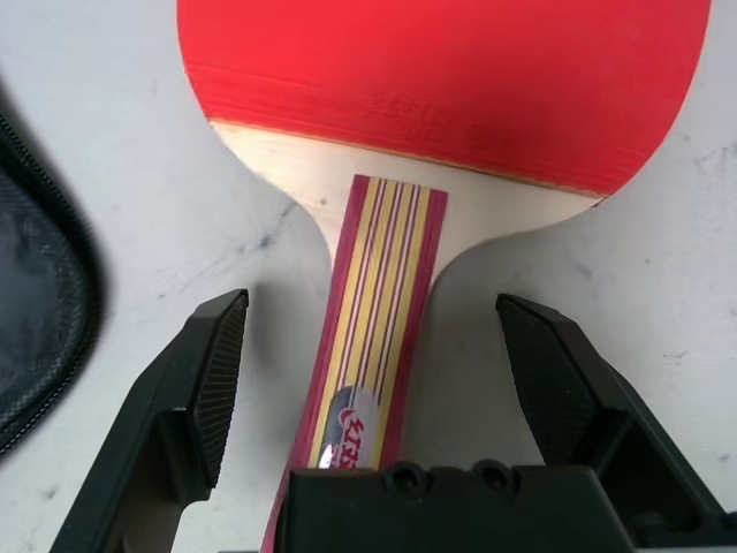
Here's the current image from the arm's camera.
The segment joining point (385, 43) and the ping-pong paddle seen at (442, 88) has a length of two centimetres.
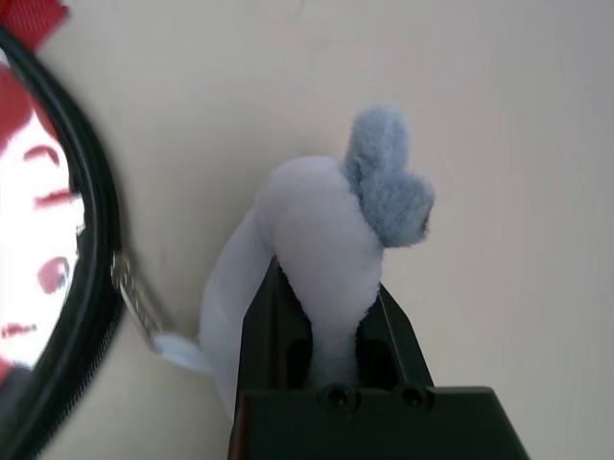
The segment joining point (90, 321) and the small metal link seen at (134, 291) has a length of two centimetres.
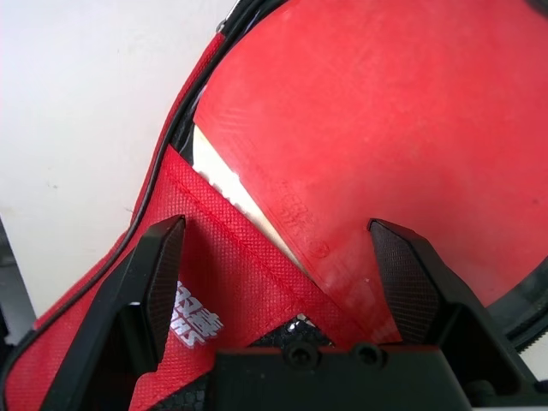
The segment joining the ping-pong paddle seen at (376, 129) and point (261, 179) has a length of five centimetres.
